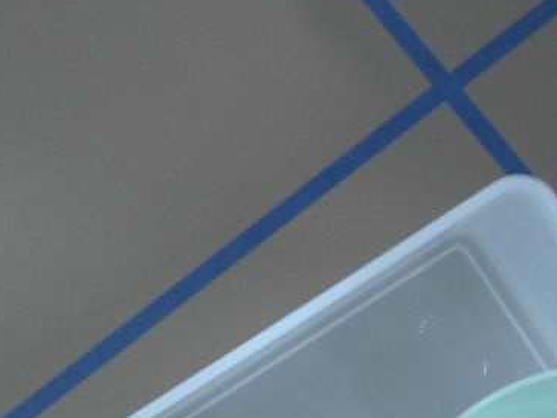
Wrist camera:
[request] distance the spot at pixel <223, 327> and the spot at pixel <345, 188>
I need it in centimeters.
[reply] It's about 8.9 centimeters.
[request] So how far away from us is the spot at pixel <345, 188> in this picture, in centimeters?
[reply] It's roughly 34.2 centimeters from the lens.
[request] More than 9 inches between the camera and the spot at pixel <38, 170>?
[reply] Yes.
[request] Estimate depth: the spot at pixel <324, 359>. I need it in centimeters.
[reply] Estimated at 33.1 centimeters.
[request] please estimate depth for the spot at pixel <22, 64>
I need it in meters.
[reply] The spot at pixel <22, 64> sits about 0.361 meters away.
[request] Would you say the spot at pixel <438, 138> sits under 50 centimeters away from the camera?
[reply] Yes.
